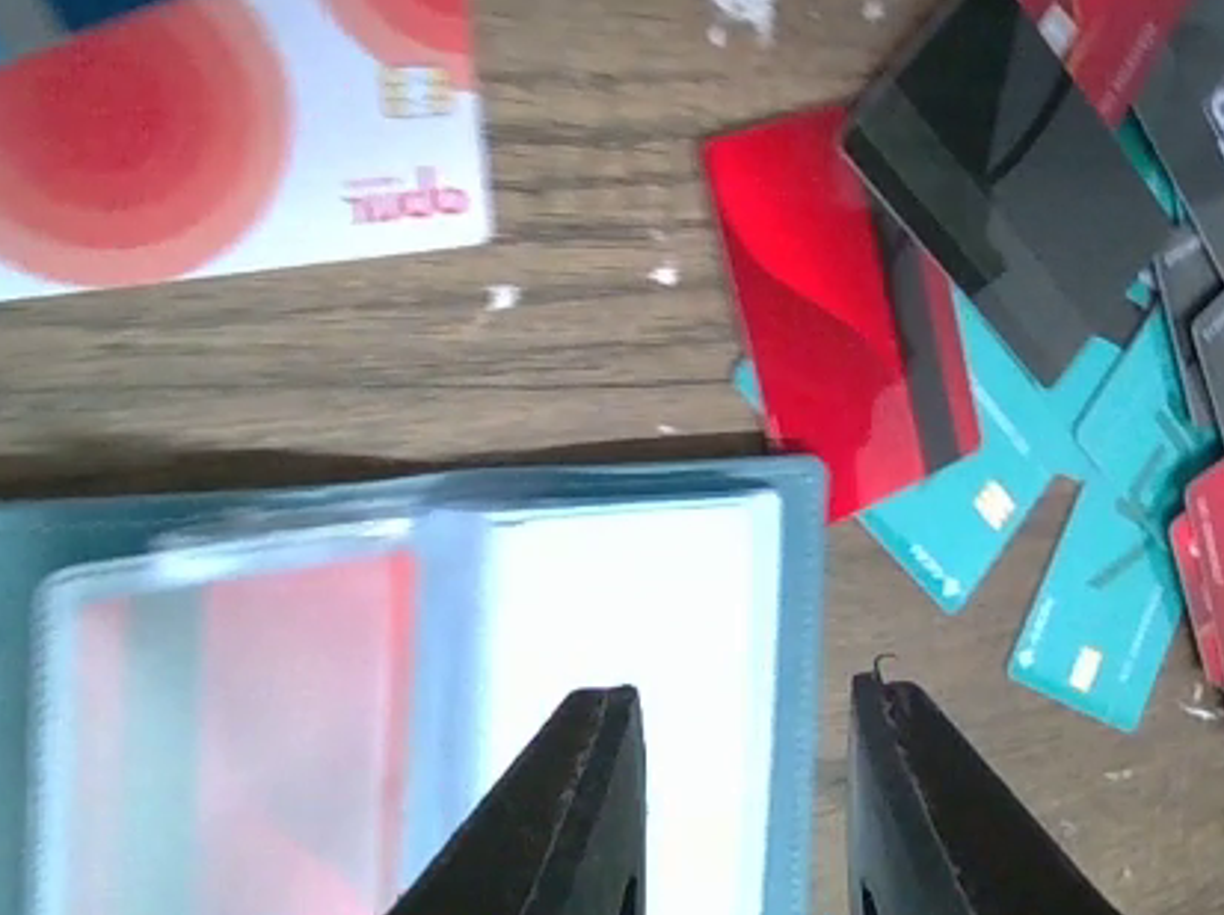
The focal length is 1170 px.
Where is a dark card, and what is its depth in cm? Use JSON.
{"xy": [976, 140], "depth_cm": 25.6}
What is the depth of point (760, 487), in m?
0.232
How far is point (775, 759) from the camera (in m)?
0.242
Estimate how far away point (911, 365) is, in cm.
25.7
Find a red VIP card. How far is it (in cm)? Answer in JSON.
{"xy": [852, 327], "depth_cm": 24.9}
